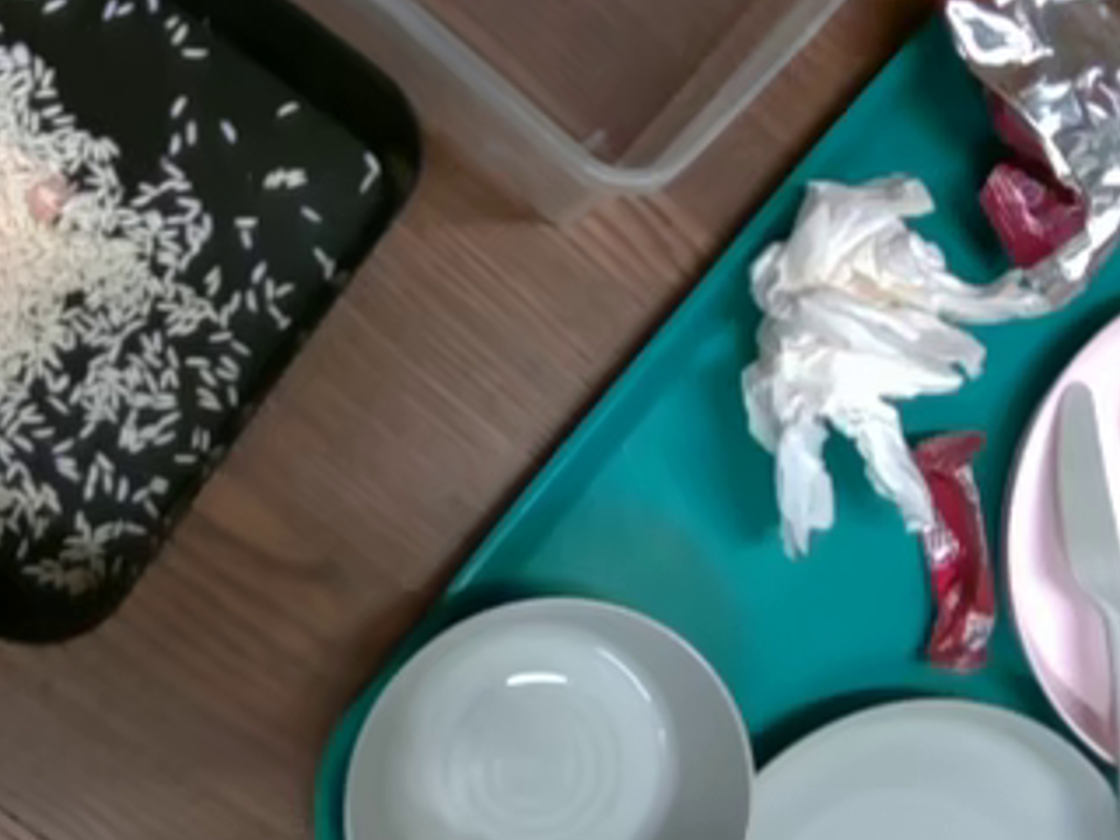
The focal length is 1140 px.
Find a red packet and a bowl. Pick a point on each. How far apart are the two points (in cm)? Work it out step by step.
Red packet: pixel (953, 547), depth ~ 39.3 cm
Bowl: pixel (547, 806), depth ~ 37.6 cm
Gap in the image plane ~ 16.3 cm
Depth gap = 39.3 - 37.6 = 1.7 cm
Straight-line distance = sqrt(gap in the image plane**2 + depth gap**2) = sqrt(16.3**2 + 1.7**2) = 16.4 cm
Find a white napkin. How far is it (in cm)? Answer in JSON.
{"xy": [852, 334], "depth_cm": 34.7}
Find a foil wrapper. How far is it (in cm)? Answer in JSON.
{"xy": [1083, 50], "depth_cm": 37.0}
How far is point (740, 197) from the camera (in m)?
0.386
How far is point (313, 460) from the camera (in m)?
0.359
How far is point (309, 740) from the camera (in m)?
0.363
